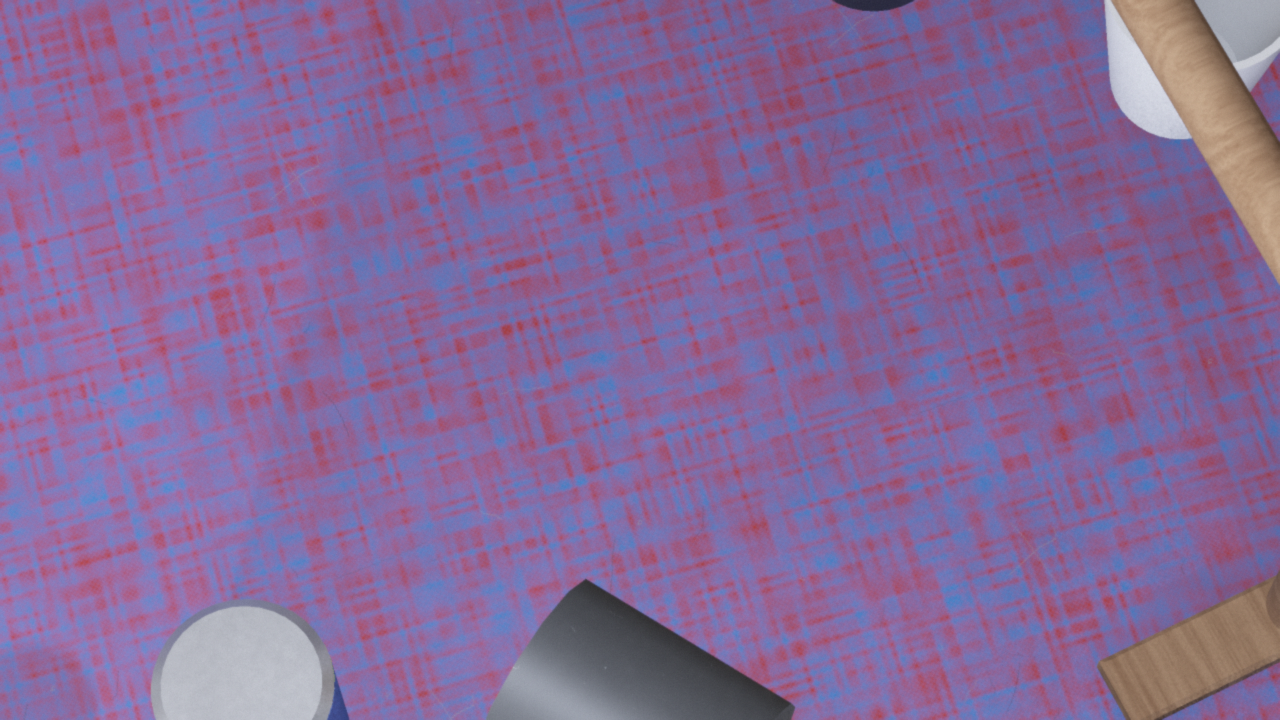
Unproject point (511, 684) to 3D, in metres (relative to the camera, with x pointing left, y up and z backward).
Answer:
(0.036, -0.091, -1.068)

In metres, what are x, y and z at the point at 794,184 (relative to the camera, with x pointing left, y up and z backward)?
(-0.063, 0.072, -1.565)

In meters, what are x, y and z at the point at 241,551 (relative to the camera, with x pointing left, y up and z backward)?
(0.158, -0.076, -1.512)

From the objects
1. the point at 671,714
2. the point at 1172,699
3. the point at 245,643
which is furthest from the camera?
the point at 1172,699

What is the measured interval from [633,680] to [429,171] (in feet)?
1.763

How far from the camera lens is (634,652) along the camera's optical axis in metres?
1.072

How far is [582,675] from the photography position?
1066mm

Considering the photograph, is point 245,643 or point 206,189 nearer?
point 245,643

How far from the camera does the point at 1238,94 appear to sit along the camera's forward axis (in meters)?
1.309

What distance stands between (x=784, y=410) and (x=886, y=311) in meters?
0.060

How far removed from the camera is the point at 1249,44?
143.6 centimetres

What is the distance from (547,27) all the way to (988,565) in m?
0.294

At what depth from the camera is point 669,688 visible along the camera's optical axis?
1.066 m

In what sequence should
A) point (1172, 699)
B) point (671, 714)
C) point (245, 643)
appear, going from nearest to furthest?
1. point (671, 714)
2. point (245, 643)
3. point (1172, 699)

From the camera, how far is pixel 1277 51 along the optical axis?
4.499 feet

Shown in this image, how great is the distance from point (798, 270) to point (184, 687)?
332mm

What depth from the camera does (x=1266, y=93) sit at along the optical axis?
1578 millimetres

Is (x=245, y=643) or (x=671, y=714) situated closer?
(x=671, y=714)

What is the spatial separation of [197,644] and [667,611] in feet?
0.702

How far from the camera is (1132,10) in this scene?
1.325 metres

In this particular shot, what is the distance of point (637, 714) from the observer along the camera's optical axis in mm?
1062

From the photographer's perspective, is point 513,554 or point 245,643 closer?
point 245,643

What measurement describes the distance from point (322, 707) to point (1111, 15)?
0.377 metres
